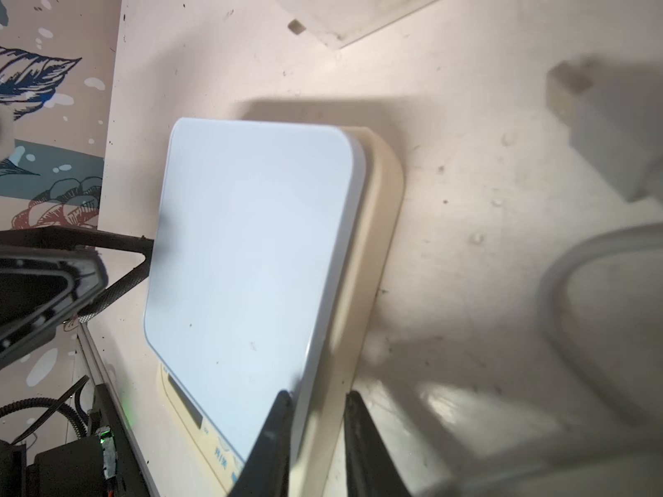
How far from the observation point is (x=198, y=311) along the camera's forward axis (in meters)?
0.133

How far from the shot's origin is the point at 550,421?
7.6 cm

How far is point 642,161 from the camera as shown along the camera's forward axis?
6.7 centimetres

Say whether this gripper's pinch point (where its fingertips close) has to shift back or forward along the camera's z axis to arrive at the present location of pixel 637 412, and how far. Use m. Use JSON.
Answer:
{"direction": "back", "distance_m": 0.029}

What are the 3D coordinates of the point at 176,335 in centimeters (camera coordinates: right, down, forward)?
(-8.3, 4.4, 14.6)

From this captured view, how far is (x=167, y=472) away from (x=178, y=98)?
28.7cm

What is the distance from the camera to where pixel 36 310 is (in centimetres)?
12.3

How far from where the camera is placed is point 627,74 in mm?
69

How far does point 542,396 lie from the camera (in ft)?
0.253

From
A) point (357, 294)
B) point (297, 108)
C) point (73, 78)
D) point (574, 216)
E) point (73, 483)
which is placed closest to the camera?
point (574, 216)

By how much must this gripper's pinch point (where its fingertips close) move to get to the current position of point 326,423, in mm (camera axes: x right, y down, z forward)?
(3, 10, 7)

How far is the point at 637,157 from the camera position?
67 mm

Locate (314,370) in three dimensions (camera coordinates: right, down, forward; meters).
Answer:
(-0.006, 0.039, 0.095)

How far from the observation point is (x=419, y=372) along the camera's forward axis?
97 mm

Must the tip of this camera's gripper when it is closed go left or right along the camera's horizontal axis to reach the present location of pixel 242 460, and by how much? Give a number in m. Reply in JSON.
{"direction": "left", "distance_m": 0.031}

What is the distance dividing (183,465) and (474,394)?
0.716ft

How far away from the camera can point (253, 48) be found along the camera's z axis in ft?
0.532

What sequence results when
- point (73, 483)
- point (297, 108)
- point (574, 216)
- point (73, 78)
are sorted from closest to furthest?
point (574, 216)
point (297, 108)
point (73, 483)
point (73, 78)

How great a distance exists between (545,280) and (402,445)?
69 millimetres

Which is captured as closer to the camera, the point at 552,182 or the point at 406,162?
the point at 552,182

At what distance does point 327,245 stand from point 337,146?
2.9 centimetres

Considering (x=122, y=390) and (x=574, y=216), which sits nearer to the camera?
(x=574, y=216)

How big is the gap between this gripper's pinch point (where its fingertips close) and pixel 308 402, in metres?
0.003

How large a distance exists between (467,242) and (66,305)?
0.176 metres

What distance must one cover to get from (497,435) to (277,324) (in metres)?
0.073

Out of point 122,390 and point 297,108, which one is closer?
point 297,108

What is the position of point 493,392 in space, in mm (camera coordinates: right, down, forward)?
(47, 39, 84)
